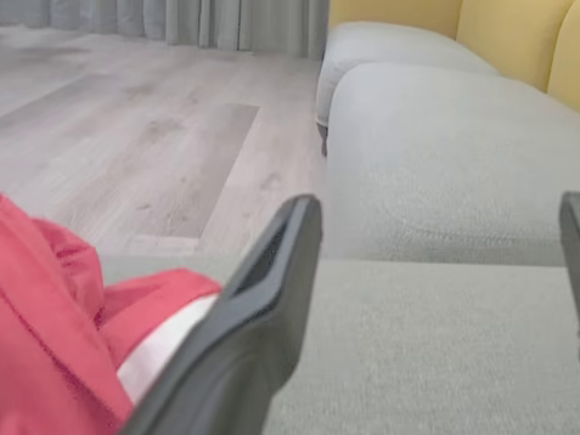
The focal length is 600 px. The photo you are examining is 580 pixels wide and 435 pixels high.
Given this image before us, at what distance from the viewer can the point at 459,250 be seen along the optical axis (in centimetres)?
63.6

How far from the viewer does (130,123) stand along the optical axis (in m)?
2.06

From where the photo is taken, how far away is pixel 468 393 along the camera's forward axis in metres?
0.31

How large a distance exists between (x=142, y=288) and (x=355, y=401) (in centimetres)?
12.4

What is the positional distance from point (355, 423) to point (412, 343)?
0.08 m

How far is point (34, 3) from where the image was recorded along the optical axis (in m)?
3.58

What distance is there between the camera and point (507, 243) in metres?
0.64

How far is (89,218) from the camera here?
4.571ft

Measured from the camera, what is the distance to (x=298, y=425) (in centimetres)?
29.6

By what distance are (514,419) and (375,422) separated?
0.07 meters

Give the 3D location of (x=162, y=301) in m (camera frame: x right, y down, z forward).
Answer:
(-0.059, 0.040, 0.314)

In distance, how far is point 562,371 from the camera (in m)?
0.33

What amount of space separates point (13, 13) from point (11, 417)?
3.85 metres

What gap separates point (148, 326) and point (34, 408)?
0.07 meters

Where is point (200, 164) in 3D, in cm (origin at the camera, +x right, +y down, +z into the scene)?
(-24.0, -15.1, 175.7)

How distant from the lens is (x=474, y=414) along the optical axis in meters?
0.30

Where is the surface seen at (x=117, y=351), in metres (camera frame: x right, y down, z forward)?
(-0.072, 0.057, 0.287)

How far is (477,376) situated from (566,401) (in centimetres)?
5.0
